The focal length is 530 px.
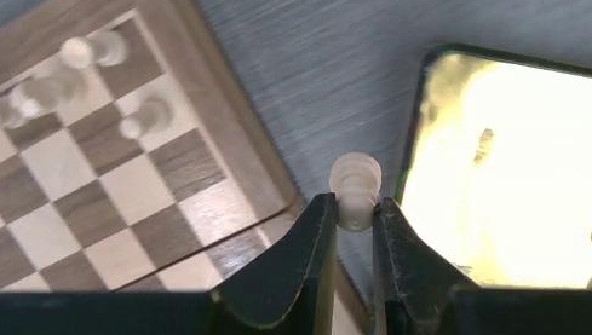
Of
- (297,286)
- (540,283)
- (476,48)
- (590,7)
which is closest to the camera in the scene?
(297,286)

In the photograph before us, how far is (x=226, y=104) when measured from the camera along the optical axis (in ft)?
0.86

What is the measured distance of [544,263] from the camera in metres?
0.28

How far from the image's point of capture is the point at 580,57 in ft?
0.81

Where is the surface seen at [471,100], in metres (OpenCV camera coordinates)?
(0.091, -0.034, 0.260)

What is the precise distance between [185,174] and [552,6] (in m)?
0.20

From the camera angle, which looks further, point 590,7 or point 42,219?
point 42,219

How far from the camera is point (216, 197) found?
27.6cm

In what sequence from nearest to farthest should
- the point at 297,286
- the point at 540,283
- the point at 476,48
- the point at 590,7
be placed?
the point at 297,286 → the point at 476,48 → the point at 590,7 → the point at 540,283

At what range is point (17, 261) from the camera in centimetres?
30.8

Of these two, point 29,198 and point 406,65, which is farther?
point 29,198

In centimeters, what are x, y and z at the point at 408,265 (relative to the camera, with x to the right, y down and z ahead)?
(2.0, 1.7, 9.0)

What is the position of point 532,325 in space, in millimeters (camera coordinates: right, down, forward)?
(15, 10, 31)

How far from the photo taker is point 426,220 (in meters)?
0.28

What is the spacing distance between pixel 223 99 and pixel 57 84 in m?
0.07

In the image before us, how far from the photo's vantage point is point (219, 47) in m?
0.28

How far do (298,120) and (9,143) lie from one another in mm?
148

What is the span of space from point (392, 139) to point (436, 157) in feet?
0.08

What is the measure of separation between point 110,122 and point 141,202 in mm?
44

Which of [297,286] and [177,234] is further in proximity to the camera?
[177,234]

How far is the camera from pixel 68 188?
28.9 centimetres

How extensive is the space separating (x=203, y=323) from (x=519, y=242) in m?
0.28

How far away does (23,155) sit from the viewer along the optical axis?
288 mm
